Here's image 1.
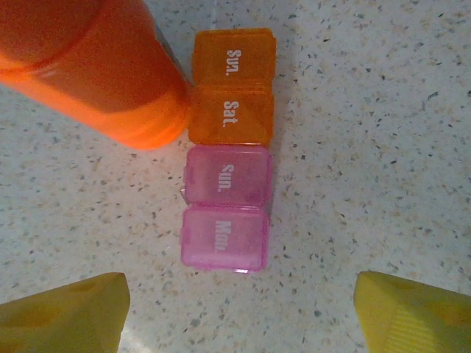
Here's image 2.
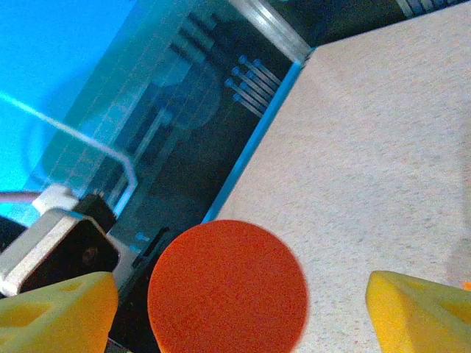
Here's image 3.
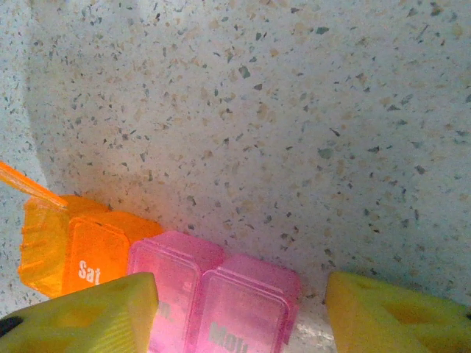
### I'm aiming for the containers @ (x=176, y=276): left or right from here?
left

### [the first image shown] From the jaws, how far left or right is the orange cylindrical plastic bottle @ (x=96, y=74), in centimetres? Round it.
left 4cm

